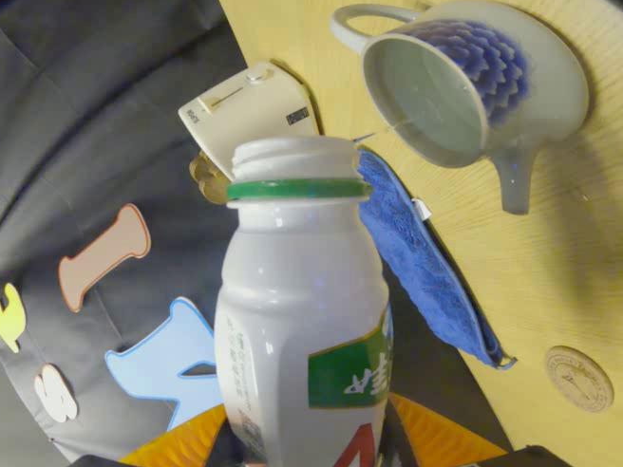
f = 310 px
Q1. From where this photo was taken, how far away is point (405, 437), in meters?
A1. That's 0.084 meters.

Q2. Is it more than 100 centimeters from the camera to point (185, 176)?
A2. No.

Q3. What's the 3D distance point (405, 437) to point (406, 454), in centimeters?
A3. roughly 1.1 centimeters

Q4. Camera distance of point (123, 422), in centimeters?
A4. Roughly 53.5 centimeters.

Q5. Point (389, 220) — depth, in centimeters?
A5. It's about 36.5 centimeters away.

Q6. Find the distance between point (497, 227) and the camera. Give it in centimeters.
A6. Maybe 21.5 centimeters.

